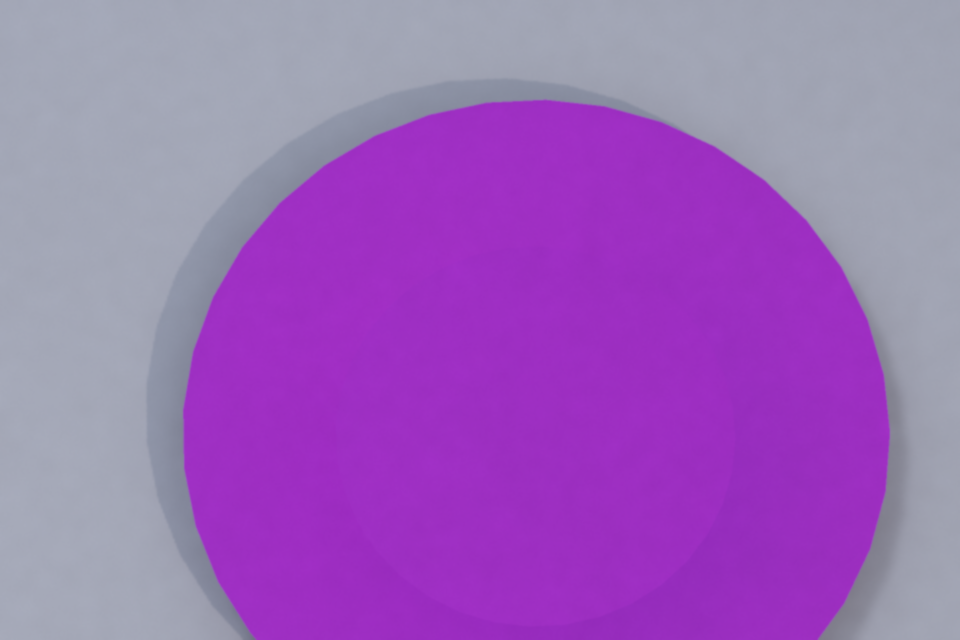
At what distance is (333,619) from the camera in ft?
2.66

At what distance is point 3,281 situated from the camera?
33.90 inches

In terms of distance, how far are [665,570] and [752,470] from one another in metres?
0.04

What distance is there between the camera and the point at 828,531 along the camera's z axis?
81.9 cm

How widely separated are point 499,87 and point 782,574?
7.16 inches

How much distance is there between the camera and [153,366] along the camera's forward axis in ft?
2.79

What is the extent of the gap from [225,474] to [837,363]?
185mm

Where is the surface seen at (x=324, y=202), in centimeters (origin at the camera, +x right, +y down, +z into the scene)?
(-4.8, -3.6, 85.5)

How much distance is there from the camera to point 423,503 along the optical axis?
0.83m

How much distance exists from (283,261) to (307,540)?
0.09m

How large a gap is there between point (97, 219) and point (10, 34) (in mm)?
71

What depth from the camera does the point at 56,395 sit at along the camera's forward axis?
0.85 m

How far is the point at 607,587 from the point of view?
82.2 cm

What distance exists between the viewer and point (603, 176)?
2.822 feet

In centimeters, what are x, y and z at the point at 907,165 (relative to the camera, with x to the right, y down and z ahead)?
(13.3, -4.8, 87.3)

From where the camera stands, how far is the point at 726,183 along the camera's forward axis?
0.86 metres

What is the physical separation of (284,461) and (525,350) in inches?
3.18

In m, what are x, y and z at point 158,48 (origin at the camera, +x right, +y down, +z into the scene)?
(-0.102, -0.086, 0.889)
